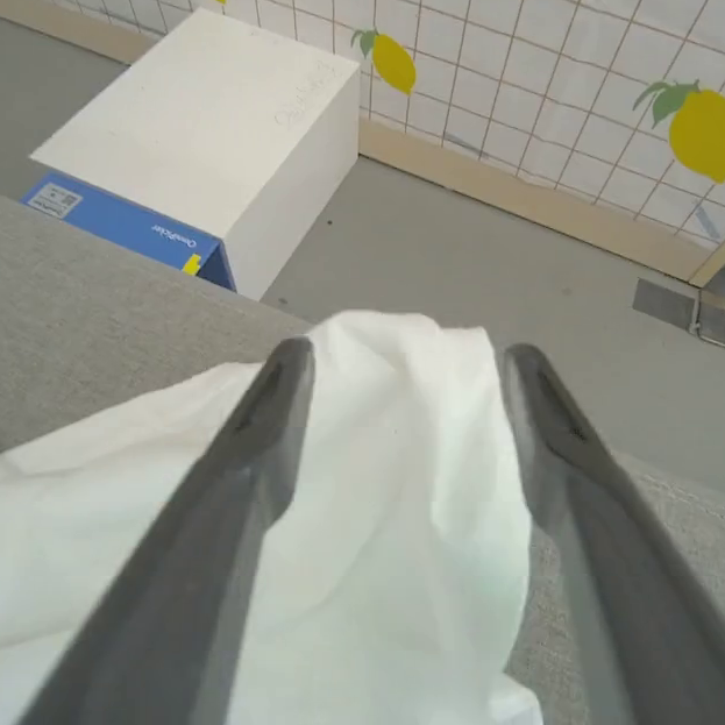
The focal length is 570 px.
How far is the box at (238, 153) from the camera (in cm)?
61.7
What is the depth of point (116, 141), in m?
0.572
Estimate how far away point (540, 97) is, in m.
0.592
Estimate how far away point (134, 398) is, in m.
0.197
